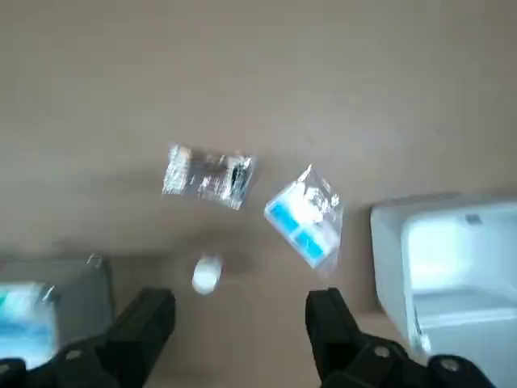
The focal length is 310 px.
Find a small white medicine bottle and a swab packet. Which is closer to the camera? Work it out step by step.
Small white medicine bottle: at (207, 272), depth: about 37.2 cm
Swab packet: at (208, 175), depth: about 42.8 cm
Depths: 37.2 < 42.8
Closer: small white medicine bottle
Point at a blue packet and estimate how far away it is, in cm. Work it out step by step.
Position in the image: (305, 217)
Opposite edges: (285, 187), (338, 246)
Size in the image = sqrt((338 - 285)^2 + (246 - 187)^2) = 79 px
Physical size: about 11.1 cm
Depth = focal length * physical size / size in the image = 310 * 11.1 / 79 = 43.6 cm
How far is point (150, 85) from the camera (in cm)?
41.4
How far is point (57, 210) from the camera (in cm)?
43.8
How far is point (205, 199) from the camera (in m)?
0.432
